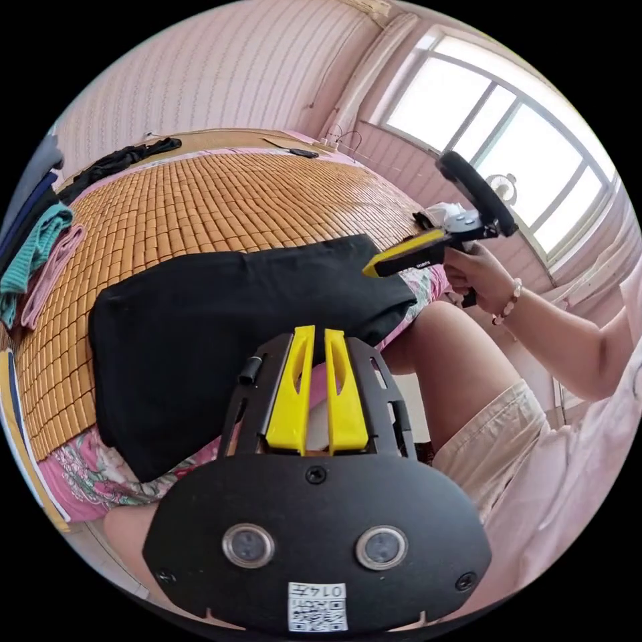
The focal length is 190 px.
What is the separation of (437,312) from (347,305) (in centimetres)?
26.5

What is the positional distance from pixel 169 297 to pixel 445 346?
1.650 feet

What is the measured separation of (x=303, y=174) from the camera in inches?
25.46

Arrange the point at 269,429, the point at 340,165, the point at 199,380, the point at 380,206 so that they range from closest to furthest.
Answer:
the point at 269,429, the point at 199,380, the point at 380,206, the point at 340,165

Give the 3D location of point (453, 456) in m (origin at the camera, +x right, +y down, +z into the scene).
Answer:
(0.204, 0.201, 0.210)

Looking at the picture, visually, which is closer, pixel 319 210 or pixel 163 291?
pixel 163 291

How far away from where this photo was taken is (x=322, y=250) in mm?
377

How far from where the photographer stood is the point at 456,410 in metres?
0.27

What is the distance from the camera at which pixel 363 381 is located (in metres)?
0.08

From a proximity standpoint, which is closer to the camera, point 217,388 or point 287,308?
point 217,388

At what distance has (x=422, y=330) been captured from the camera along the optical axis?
0.42 meters

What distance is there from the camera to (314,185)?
608 millimetres

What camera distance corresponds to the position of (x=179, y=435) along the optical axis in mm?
155

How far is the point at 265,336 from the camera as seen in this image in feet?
0.82

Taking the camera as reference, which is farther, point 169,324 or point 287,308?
point 287,308

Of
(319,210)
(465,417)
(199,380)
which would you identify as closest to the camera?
(199,380)

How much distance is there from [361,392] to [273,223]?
1.464 ft

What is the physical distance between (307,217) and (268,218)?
11.1 centimetres

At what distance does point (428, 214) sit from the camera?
0.69 m

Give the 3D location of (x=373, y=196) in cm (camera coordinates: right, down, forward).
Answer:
(24.4, -63.0, 76.2)

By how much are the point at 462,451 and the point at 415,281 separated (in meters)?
0.42

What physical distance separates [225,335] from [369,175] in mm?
1391

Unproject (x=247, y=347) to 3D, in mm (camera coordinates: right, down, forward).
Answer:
(-99, 26, 233)
